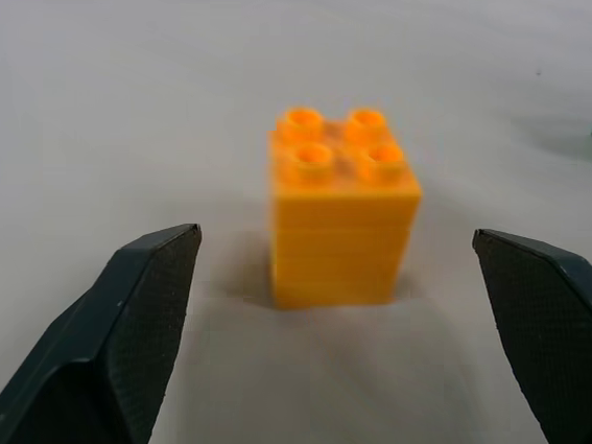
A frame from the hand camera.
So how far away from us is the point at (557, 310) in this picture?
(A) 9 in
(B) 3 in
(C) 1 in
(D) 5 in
B
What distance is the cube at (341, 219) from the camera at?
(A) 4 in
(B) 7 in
A
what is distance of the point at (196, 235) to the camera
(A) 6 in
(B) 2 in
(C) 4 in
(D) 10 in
C
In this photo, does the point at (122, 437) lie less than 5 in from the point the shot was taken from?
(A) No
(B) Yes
B
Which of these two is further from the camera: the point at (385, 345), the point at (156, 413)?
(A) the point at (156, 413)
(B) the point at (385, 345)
B
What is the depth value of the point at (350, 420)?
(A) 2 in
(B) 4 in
B
